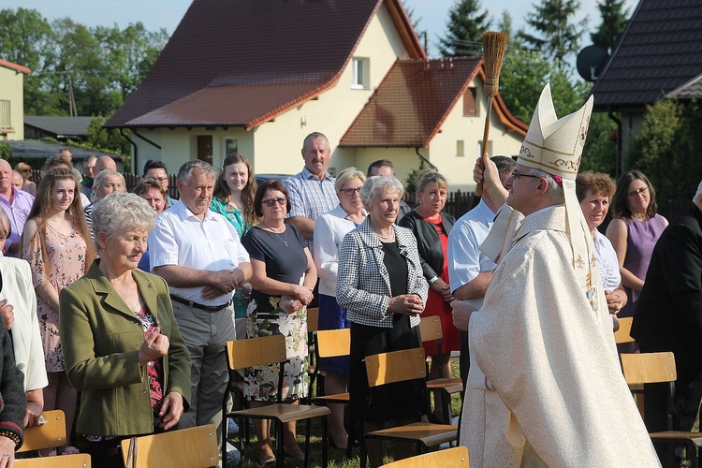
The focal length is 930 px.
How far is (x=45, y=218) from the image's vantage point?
6273 millimetres

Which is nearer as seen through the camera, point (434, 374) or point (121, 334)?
point (121, 334)

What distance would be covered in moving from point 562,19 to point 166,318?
61687 mm

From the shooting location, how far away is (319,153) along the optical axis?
8250 mm

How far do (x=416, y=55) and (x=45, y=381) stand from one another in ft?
98.6

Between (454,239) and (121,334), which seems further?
(454,239)

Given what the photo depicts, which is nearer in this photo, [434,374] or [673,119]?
[434,374]

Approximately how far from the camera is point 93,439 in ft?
13.7

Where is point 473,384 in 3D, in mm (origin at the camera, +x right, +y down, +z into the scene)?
(523, 643, 4000)

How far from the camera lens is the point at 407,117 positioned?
3119cm

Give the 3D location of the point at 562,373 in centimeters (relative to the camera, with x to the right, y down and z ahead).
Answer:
(80, 53, 356)

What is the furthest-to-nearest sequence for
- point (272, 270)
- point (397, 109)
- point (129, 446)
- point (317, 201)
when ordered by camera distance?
point (397, 109)
point (317, 201)
point (272, 270)
point (129, 446)

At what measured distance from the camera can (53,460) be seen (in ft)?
11.6

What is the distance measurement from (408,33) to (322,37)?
3058 mm

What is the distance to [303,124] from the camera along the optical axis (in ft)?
98.4

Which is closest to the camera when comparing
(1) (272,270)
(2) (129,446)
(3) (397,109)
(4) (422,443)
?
(2) (129,446)

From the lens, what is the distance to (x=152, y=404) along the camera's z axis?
4.29 meters

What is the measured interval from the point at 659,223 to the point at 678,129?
10537 mm

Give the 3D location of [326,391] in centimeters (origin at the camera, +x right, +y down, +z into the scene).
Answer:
(-18, 116, 689)

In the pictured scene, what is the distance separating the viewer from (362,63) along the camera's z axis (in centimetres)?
3247

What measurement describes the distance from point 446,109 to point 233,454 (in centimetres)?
2521

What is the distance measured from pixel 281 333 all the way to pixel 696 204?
288 cm

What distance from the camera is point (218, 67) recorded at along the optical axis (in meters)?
33.9
